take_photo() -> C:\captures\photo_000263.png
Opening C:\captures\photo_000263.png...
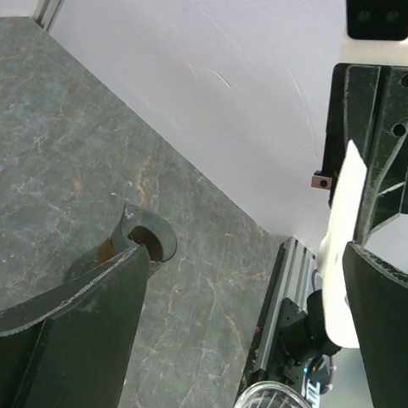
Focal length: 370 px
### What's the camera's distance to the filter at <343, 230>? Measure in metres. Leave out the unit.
0.181

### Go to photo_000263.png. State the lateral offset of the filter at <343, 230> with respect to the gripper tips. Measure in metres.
0.048 right

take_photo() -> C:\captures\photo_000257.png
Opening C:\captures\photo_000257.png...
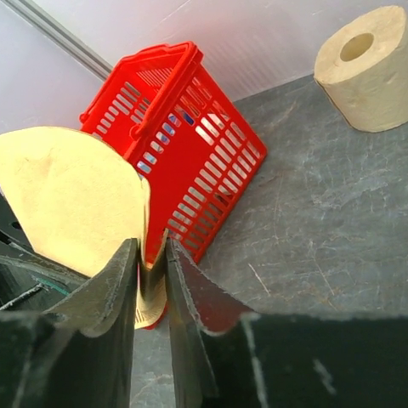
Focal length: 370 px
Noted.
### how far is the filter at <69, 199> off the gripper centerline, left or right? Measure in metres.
0.038 left

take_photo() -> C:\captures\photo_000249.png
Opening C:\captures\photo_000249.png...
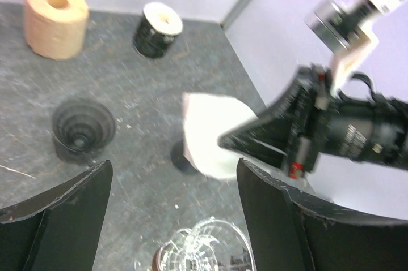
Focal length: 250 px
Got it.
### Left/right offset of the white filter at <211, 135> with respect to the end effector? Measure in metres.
0.036 right

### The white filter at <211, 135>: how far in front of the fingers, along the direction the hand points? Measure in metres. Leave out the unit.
0.076

